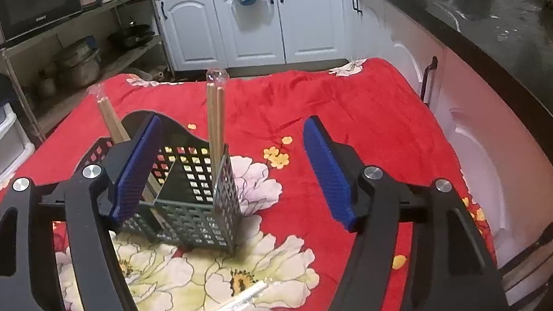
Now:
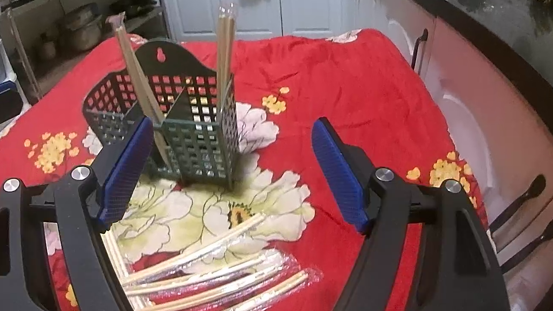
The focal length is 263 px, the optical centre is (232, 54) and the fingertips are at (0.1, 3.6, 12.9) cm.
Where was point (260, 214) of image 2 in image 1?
[263, 280]
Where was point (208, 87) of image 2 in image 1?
[202, 157]
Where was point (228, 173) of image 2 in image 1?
[229, 241]
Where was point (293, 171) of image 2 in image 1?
[297, 235]
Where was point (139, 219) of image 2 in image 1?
[142, 286]
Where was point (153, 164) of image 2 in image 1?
[151, 231]
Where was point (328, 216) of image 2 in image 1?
[332, 280]
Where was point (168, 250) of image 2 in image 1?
out of view
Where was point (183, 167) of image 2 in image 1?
[182, 236]
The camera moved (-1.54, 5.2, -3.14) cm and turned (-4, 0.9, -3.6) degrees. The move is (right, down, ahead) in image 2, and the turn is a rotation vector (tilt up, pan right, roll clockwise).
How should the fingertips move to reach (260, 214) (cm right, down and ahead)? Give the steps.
In image 1: (263, 280)
Lens distortion: too large to triangulate
Depth by eye ≈ 24.1 cm
Right of the camera ≈ 3.0 cm
Down from the camera ≈ 17.0 cm
From the fingertips = (right, down, depth) - fingertips = (3.0, 17.0, 24.1) - (0.1, 3.6, 12.9) = (2.9, 13.4, 11.2) cm
Would the fingertips close on that exact spot? no
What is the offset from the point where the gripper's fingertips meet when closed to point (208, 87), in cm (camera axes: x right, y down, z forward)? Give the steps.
In image 1: (202, 157)
Lens distortion: too large to triangulate
Depth by eye ≈ 30.6 cm
Right of the camera = (x - centre x) * depth / focal length = (208 - 232) * 30.6 / 263 = -2.8 cm
Down from the camera = (y - centre y) * depth / focal length = (87 - 54) * 30.6 / 263 = 3.8 cm
From the fingertips = (right, down, depth) - fingertips = (-2.8, 3.8, 30.6) - (0.1, 3.6, 12.9) = (-2.9, 0.2, 17.7) cm
Would the fingertips close on that exact spot? no
